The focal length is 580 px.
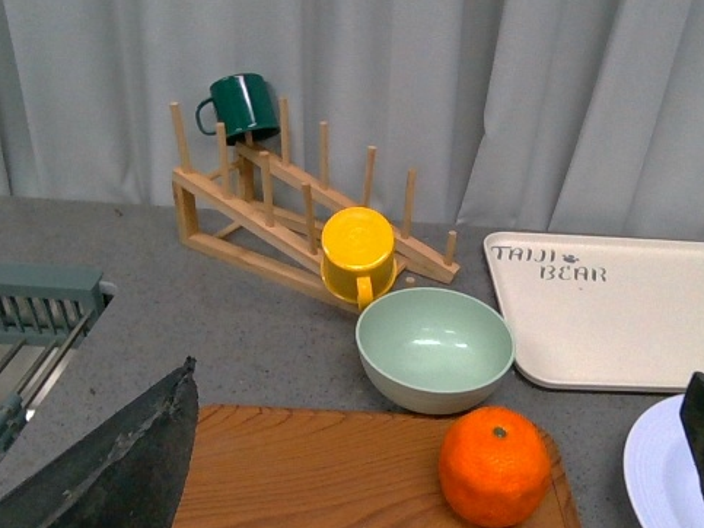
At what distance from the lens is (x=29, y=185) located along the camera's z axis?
0.84m

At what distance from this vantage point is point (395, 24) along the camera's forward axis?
0.66 metres

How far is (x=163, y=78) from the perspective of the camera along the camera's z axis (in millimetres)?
722

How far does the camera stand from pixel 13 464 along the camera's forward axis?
44.8 cm

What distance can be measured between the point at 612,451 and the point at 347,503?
228 mm

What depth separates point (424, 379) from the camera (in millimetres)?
522

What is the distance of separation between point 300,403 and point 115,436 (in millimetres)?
440

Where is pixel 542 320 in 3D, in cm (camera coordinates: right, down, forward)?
(20.4, 6.0, 61.1)

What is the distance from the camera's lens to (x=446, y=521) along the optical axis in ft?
1.30

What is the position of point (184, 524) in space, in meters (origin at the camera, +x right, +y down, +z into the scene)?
(-0.113, 0.176, 0.391)

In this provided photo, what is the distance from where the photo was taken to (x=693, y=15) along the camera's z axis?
2.086 ft

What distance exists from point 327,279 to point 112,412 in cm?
22.3

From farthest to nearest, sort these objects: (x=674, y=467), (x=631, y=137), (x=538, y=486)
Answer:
(x=631, y=137)
(x=674, y=467)
(x=538, y=486)

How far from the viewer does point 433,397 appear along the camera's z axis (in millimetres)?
445

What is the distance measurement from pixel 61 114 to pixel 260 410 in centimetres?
50.7

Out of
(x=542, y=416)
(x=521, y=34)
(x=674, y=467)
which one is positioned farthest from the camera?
(x=521, y=34)

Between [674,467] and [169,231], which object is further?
[169,231]

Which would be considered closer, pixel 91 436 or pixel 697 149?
pixel 91 436

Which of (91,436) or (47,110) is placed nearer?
(91,436)

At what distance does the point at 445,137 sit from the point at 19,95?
0.55m

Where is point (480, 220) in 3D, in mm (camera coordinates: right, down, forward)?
(174, -58, 783)

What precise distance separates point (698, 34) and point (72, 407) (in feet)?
2.46

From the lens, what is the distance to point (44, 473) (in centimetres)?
7.3
